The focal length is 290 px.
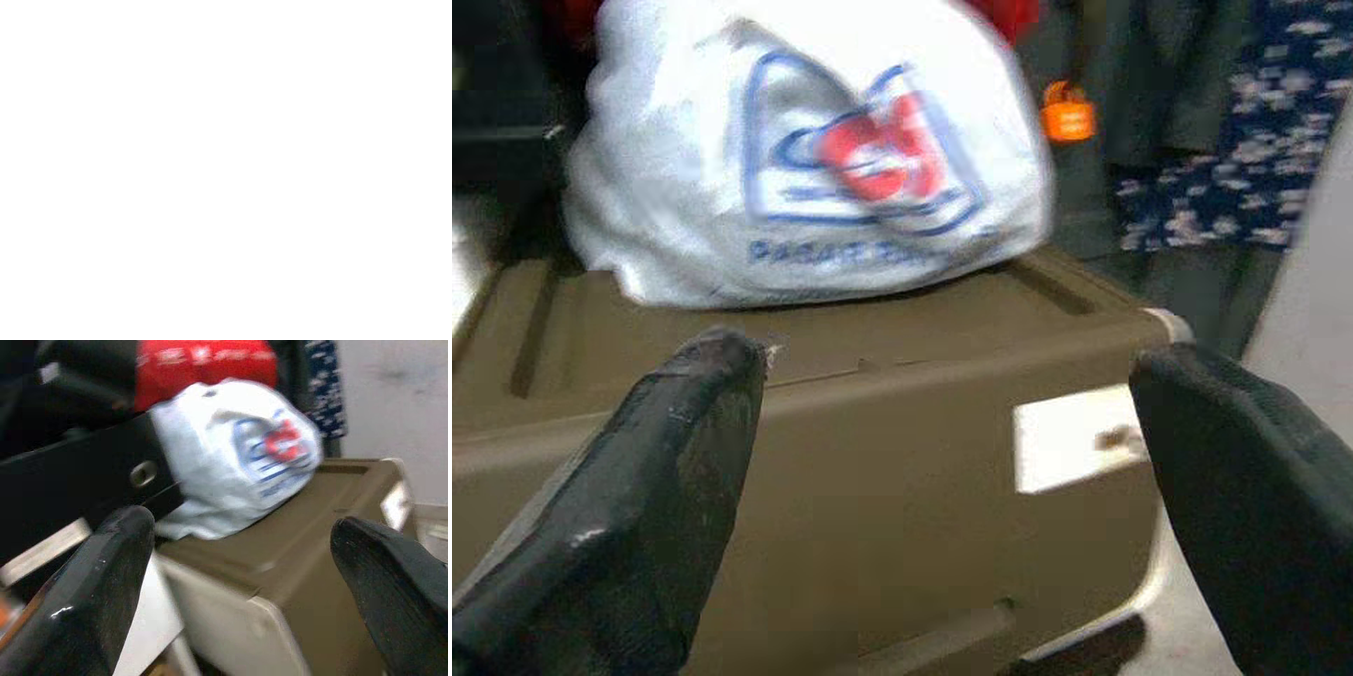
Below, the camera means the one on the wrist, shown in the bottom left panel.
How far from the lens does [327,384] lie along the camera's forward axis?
1.196 meters

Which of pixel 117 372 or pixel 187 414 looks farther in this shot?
pixel 187 414

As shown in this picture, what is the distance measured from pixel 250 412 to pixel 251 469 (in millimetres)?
82

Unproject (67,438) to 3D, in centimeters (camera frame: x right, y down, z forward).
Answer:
(-15.2, -6.5, 26.9)

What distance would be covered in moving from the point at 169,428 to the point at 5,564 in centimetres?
26.0

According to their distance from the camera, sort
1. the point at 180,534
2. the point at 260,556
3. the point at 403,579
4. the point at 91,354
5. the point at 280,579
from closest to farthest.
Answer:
the point at 403,579, the point at 91,354, the point at 280,579, the point at 260,556, the point at 180,534

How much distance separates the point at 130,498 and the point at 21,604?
140mm

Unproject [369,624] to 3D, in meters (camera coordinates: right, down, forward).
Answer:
(0.041, 0.033, 0.080)

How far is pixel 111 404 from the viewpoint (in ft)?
0.856

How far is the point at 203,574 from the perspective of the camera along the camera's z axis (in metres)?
0.334

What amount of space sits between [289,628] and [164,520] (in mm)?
249

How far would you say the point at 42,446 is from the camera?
264 millimetres

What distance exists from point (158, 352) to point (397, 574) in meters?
0.448

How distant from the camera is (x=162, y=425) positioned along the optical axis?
419 millimetres

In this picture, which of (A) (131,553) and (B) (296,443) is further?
(B) (296,443)

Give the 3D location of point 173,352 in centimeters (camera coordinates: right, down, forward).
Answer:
(-8.0, -23.4, 42.6)

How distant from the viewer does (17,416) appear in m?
0.246

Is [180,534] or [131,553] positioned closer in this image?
[131,553]

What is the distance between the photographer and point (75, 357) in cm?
22.9

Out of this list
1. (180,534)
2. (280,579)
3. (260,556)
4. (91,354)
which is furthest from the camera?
(180,534)

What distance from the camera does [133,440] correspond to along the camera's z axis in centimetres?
30.4

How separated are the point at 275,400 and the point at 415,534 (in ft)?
1.119

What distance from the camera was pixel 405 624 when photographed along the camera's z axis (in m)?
0.064
